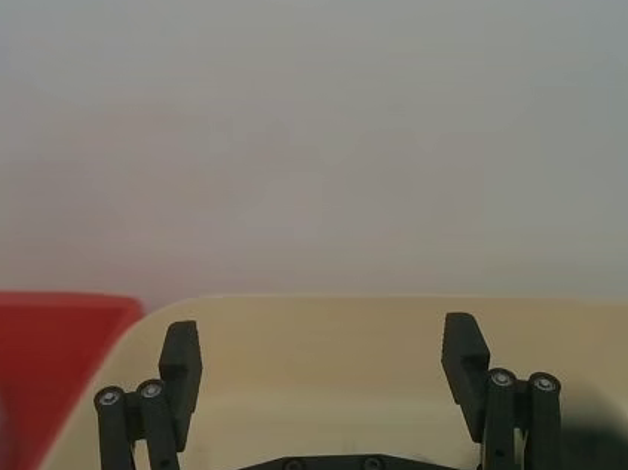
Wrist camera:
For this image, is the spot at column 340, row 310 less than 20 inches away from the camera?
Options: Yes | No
Yes

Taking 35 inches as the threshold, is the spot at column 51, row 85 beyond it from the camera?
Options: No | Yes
No

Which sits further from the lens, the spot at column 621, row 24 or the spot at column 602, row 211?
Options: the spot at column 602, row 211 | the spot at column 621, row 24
the spot at column 602, row 211

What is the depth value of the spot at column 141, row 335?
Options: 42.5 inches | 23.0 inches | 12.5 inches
12.5 inches

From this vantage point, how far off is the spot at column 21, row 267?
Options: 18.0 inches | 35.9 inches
18.0 inches

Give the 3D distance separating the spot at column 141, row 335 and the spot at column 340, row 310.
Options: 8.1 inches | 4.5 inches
4.5 inches

